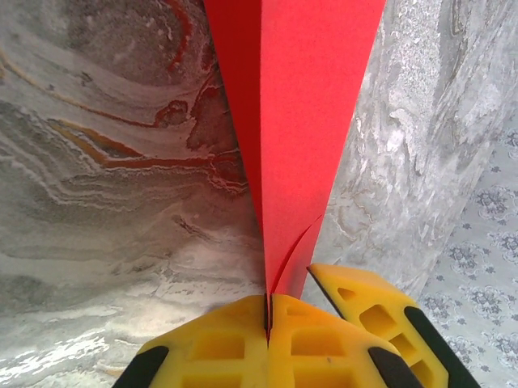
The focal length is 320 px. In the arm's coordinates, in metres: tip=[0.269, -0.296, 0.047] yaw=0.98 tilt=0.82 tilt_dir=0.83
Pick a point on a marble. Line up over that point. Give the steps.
Marble: pixel (130, 236)
Where the gripper would land: (197, 258)
Gap right in the picture ≈ -0.019 m
Gap up in the picture ≈ 0.022 m
Picture right, in the arm's axes = (cos(yaw), sin(yaw)) = (cos(0.98), sin(0.98)) = (0.557, 0.830)
Picture up, in the arm's axes = (-sin(yaw), cos(yaw)) = (-0.830, 0.557)
Move = gap right × picture right + gap up × picture up = -0.019 × (0.557, 0.830) + 0.022 × (-0.830, 0.557) = (-0.029, -0.004) m
Target = tip + move = (0.269, -0.296) + (-0.029, -0.004) = (0.240, -0.300) m
Distance to move = √((-0.029)² + (-0.004)²) = 0.029 m
Lined up before the move (within 0.02 m)? 0.029 ≥ 0.02, so no
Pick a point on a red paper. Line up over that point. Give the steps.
Red paper: pixel (294, 56)
Where the gripper would land: (197, 258)
Gap right in the picture ≈ 0.036 m
Gap up in the picture ≈ 0.064 m
Picture right, in the arm's axes = (cos(yaw), sin(yaw)) = (cos(0.98), sin(0.98)) = (0.557, 0.830)
Picture up, in the arm's axes = (-sin(yaw), cos(yaw)) = (-0.830, 0.557)
Move = gap right × picture right + gap up × picture up = 0.036 × (0.557, 0.830) + 0.064 × (-0.830, 0.557) = (-0.033, 0.066) m
Target = tip + move = (0.269, -0.296) + (-0.033, 0.066) = (0.236, -0.230) m
Distance to move = √((-0.033)² + 0.066²) = 0.074 m
Lined up before the move (within 0.02 m)? 0.074 ≥ 0.02, so no
